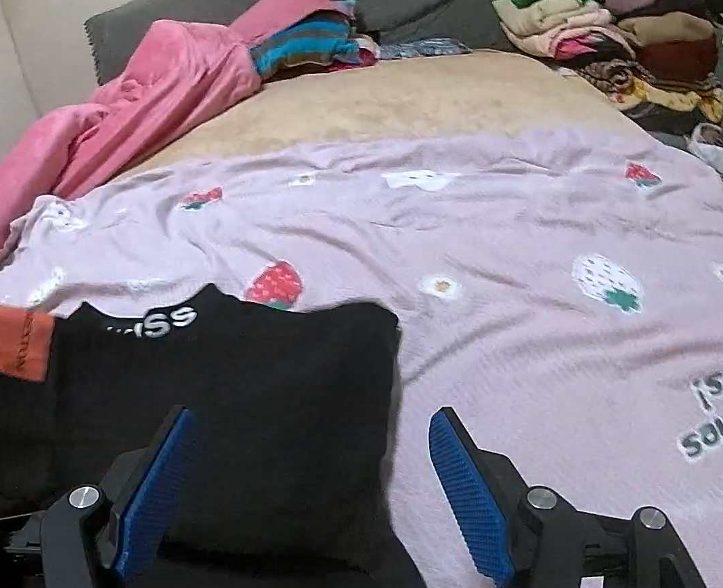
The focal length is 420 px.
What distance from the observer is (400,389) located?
0.251m

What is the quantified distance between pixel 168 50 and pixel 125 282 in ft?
3.659

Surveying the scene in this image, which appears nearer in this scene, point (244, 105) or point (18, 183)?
point (18, 183)

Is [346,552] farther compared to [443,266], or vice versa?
[443,266]

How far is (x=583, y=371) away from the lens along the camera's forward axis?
0.783 ft

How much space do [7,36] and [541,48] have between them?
120.64 inches

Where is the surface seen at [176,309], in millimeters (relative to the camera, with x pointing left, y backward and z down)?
(152, -318, 12)

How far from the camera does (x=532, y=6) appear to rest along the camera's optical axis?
1.169 m

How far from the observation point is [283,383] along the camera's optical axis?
0.821ft

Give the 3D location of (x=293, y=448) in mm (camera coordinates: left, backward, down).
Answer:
(36, -215, 84)

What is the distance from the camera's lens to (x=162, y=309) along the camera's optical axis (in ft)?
1.022

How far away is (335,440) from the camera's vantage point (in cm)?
21.5

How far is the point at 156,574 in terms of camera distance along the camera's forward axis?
0.158 metres

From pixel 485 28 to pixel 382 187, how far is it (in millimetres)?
1603

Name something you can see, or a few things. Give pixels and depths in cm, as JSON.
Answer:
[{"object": "pink blanket", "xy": [113, 116], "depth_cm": 92.2}]

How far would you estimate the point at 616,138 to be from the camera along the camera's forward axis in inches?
20.93

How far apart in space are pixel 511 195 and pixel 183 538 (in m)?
0.431

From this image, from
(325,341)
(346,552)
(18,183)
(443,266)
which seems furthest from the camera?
(18,183)
